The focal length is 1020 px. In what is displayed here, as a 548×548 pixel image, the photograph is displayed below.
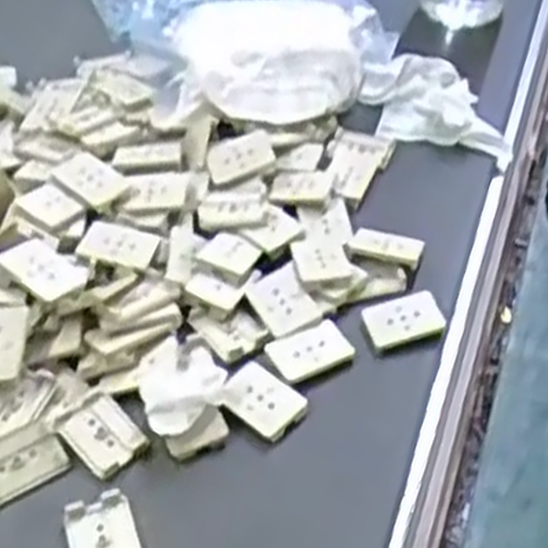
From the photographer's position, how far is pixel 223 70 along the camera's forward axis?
58.6cm

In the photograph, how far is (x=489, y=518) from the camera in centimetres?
46.9

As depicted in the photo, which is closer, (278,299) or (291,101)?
(278,299)

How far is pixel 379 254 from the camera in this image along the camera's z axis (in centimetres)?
53.5

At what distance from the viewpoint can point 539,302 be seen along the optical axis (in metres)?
0.563

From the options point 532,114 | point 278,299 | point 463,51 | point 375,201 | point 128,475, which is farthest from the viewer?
point 463,51

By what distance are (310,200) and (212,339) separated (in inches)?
4.10

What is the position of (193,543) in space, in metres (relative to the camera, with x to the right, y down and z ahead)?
(-0.033, 0.113, 0.440)

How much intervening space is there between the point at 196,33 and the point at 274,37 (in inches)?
2.03

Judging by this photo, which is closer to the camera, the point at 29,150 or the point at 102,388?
the point at 102,388

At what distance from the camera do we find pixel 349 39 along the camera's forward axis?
0.628m

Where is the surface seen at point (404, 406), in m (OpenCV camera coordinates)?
(0.062, 0.063, 0.486)

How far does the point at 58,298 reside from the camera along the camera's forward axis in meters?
0.506

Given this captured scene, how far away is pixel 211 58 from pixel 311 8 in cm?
8.6

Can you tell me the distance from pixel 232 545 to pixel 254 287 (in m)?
0.138

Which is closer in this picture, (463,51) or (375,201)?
(375,201)

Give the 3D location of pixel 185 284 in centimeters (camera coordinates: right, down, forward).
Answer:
(-4.4, 0.5, 52.4)

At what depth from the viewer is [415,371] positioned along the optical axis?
49.4 cm

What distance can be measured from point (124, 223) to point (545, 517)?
0.260 metres

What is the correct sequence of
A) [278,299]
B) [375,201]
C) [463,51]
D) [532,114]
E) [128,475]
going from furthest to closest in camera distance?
[463,51], [532,114], [375,201], [278,299], [128,475]

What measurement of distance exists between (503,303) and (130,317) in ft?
0.743

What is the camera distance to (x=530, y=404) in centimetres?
51.4

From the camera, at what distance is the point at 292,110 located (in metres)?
0.617
